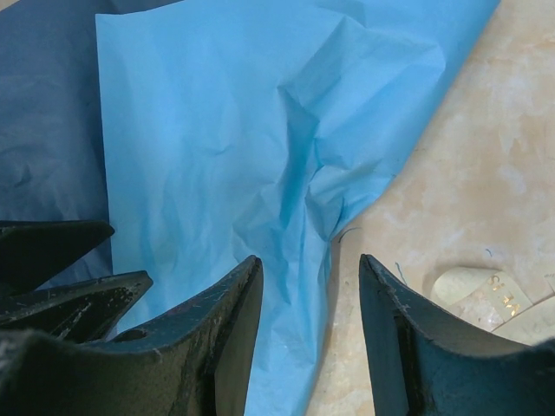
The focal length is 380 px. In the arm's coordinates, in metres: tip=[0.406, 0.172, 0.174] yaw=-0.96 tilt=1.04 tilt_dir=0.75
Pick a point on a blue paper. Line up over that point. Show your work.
Blue paper: pixel (272, 95)
Where the gripper would land: (357, 264)
Offset right in the picture ≈ -0.047 m
Offset up in the picture ≈ 0.112 m
Picture right, in the arm's axes = (cos(yaw), sin(yaw)) = (cos(-0.96), sin(-0.96)) = (0.574, -0.819)
Picture up, in the arm's axes = (-sin(yaw), cos(yaw)) = (0.819, 0.574)
Move = offset right × picture right + offset up × picture up = -0.047 × (0.574, -0.819) + 0.112 × (0.819, 0.574) = (0.065, 0.103) m
Goal = tip + move = (0.406, 0.172) + (0.065, 0.103) = (0.471, 0.275) m
Distance to move = √(0.065² + 0.103²) = 0.122 m
Lined up before moving (within 0.02 m)? 0.122 ≥ 0.02, so no
